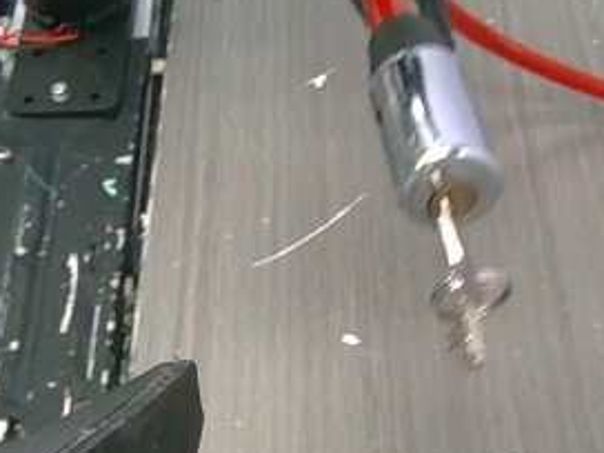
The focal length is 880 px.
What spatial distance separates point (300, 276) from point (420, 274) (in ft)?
0.220

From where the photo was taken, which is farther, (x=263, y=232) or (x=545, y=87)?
(x=545, y=87)

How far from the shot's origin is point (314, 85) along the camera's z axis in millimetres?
576

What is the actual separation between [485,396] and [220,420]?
13.6 centimetres

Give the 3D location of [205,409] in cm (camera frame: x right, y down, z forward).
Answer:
(-4.9, 9.4, 45.5)

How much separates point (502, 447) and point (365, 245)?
14.2cm

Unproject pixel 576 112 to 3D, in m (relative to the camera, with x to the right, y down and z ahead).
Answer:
(0.175, -0.074, 0.545)

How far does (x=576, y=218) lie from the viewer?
49.9cm

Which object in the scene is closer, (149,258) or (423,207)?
(423,207)

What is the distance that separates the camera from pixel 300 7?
0.617 m

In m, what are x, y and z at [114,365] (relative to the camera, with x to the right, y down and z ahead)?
(-0.098, 0.074, 0.479)

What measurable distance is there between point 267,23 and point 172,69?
7.3 centimetres

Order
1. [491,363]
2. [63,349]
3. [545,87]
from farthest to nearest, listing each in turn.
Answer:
[545,87]
[63,349]
[491,363]

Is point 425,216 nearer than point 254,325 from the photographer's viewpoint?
Yes

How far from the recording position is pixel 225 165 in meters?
0.545

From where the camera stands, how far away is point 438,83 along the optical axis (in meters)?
0.206

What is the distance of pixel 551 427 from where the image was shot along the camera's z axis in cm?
42.8

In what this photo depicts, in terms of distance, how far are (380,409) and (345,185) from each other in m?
0.146

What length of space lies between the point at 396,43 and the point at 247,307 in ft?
0.942

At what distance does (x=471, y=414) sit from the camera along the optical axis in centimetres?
43.8

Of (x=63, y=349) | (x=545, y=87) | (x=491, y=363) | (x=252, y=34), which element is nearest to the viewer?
(x=491, y=363)

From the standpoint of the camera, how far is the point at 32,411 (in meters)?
0.464

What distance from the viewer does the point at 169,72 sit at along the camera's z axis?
594mm
